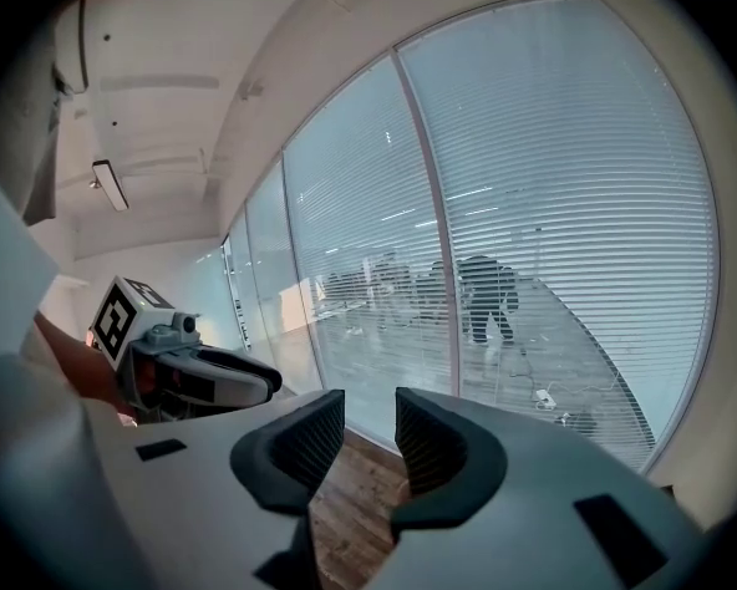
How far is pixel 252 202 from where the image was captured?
181.7cm

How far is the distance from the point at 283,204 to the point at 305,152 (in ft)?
1.498

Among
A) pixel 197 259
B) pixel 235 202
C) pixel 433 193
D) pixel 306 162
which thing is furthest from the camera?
pixel 197 259

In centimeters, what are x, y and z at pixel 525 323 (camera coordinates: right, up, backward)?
(54.6, -9.6, -53.5)

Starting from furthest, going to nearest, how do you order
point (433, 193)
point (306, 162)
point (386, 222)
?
point (306, 162) > point (386, 222) > point (433, 193)

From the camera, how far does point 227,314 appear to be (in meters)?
3.304

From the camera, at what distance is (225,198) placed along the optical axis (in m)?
2.590

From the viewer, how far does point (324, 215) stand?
107.8 centimetres

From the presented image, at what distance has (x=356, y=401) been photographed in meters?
1.243

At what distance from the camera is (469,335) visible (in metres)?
0.675

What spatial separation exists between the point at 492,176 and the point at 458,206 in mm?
159

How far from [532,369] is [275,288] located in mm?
1939

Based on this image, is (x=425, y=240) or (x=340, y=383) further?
(x=340, y=383)

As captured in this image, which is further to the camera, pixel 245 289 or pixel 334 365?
pixel 245 289

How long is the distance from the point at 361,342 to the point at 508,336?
75.0cm

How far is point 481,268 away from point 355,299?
65.2 centimetres

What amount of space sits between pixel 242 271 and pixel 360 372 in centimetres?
237.8

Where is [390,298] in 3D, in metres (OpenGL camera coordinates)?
(0.103, -0.015, -0.886)

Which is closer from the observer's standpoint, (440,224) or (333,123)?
(440,224)

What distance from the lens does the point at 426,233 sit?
0.711 metres

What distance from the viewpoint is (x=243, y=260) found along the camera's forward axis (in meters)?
2.303

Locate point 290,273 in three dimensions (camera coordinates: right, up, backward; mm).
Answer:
(-631, 178, -1452)

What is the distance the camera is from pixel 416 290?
79.0cm
